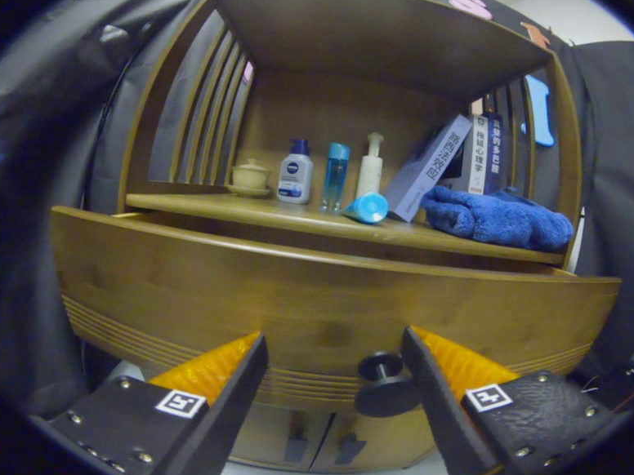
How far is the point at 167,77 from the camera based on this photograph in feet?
0.75

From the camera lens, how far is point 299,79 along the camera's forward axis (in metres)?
0.53

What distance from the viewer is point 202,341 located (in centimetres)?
14.9

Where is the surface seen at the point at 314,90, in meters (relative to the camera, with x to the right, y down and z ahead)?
(-0.011, -0.390, 0.531)

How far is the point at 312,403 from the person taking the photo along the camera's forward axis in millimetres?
153

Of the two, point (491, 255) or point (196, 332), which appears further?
point (491, 255)

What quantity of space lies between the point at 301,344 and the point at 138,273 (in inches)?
4.53

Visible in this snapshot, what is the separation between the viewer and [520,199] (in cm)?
31.8

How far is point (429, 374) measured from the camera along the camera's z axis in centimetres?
9.8

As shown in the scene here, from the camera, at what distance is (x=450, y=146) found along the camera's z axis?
0.40 meters

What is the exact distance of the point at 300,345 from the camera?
0.15 metres

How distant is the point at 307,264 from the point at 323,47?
510 mm

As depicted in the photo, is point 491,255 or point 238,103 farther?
point 238,103

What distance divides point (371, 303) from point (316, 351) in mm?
48

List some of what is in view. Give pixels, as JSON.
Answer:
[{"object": "round knob", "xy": [384, 382]}]

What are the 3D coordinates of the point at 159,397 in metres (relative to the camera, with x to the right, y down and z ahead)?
(-0.057, 0.065, 0.065)

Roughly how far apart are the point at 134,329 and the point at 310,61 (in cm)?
61.0

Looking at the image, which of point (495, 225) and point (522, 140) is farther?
point (522, 140)
